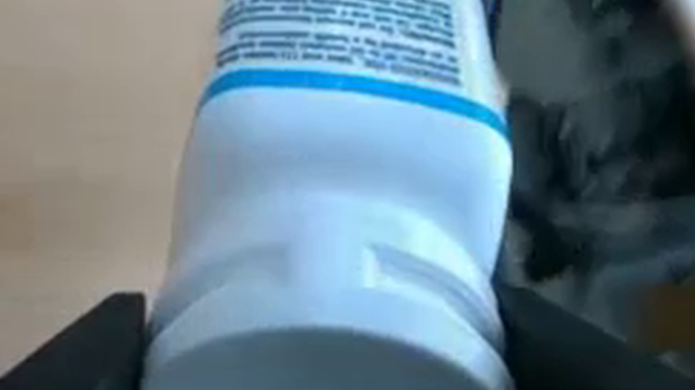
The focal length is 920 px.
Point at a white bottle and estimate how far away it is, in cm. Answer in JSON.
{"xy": [326, 388], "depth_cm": 8.7}
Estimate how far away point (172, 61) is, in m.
0.211
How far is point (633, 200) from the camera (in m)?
3.373
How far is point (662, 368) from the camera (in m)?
0.082
